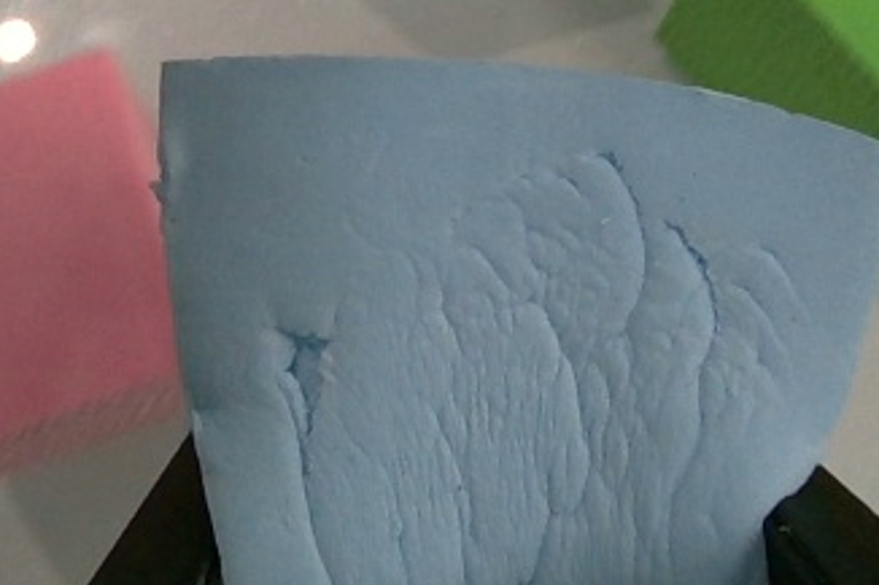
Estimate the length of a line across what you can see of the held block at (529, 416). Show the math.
Actual span: about 4.7 cm
Edge pixels: (192, 416), (837, 416)
Span in the image = 837 - 192 = 645 px
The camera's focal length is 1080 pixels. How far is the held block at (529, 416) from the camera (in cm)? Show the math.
Depth = focal length * actual span / span in the image = 1080 * 4.7 / 645 = 7.9 cm
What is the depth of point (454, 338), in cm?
7.6
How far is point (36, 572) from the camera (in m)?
0.229
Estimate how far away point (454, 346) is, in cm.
7.6
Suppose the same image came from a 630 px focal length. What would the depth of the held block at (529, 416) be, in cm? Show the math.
Depth = focal length * actual span / span in the image = 630 * 4.7 / 645 = 4.6 cm
